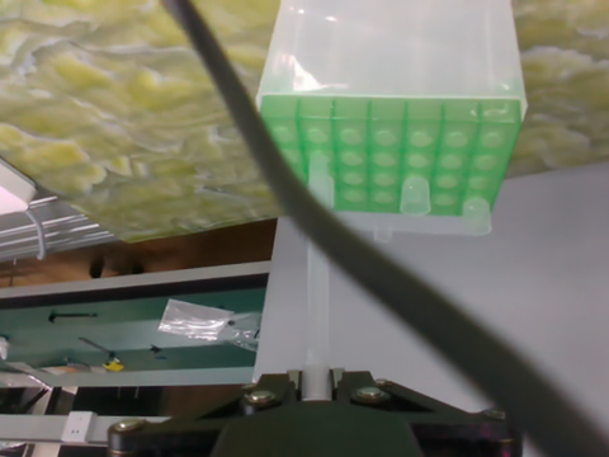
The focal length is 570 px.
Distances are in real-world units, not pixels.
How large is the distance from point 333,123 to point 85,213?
466 mm

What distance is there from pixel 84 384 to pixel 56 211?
52.17 inches

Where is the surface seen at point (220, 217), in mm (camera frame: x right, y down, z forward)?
(-92, -12, 633)

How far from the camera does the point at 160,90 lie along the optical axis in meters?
0.463

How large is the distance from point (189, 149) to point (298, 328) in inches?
9.84

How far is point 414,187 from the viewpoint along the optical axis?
0.963 feet

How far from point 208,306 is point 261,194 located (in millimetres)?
603

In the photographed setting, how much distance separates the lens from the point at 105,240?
71.8cm

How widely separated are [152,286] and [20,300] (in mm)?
348

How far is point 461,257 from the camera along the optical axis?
624mm

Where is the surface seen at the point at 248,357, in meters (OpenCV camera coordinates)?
(-0.134, 0.307, 1.375)

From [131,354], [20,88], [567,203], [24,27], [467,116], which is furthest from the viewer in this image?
[131,354]

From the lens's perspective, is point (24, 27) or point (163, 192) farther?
point (163, 192)

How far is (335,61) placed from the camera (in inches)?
10.98

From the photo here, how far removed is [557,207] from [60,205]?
54.4 cm

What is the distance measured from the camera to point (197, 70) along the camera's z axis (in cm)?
43.8

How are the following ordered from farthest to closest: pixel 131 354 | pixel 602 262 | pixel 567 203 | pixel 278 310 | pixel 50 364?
pixel 50 364, pixel 131 354, pixel 278 310, pixel 567 203, pixel 602 262

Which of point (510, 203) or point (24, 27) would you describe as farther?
point (510, 203)

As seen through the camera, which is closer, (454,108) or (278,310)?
(454,108)

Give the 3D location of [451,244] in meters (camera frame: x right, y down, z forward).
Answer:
(0.164, 0.018, 0.636)

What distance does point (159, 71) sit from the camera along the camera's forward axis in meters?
0.444

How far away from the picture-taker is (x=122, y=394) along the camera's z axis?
1.992 metres

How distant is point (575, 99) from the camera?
41.9 centimetres
